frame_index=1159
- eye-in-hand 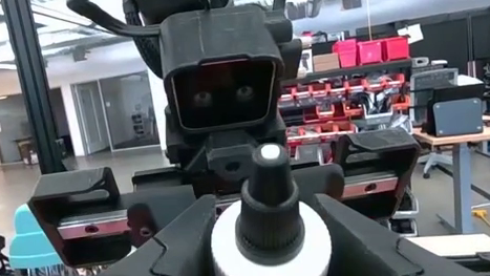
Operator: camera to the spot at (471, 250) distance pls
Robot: 575 mm.
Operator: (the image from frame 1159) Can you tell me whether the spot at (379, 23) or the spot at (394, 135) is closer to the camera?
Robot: The spot at (394, 135).
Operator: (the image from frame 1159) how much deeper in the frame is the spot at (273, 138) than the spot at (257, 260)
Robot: 98 mm.
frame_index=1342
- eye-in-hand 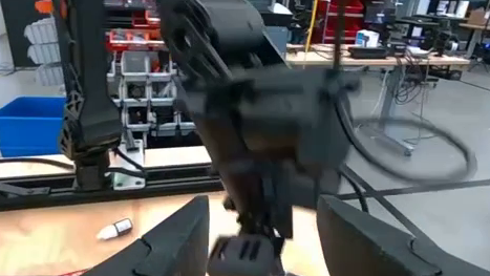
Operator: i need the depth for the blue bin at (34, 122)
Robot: 1933 mm.
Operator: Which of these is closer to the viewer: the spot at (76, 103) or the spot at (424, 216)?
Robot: The spot at (76, 103).
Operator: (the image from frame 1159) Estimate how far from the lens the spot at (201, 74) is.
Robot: 141 mm.
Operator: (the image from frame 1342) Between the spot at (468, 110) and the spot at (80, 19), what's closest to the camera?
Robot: The spot at (80, 19).
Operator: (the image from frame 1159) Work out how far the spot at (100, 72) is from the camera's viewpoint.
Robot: 4642 mm.
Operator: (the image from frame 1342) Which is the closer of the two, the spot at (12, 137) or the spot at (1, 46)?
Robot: The spot at (12, 137).
